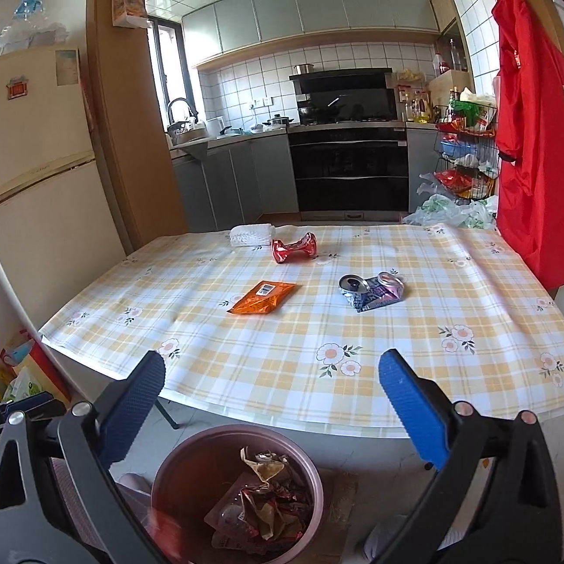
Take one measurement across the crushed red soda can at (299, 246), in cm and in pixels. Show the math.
True span ≈ 9.7 cm
Edges: (272, 251), (317, 244)
Span in the image = √((317 − 272)² + (251 − 244)²) = 46 px
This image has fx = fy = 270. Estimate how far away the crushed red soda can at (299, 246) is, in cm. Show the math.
Depth = focal length × true span ÷ span in the image = 270 × 9.7 ÷ 46 = 56.9 cm
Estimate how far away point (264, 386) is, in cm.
33.1
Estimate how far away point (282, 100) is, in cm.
215.6
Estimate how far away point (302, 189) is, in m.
2.063
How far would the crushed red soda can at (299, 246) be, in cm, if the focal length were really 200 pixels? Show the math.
Depth = focal length × true span ÷ span in the image = 200 × 9.7 ÷ 46 = 42.2 cm
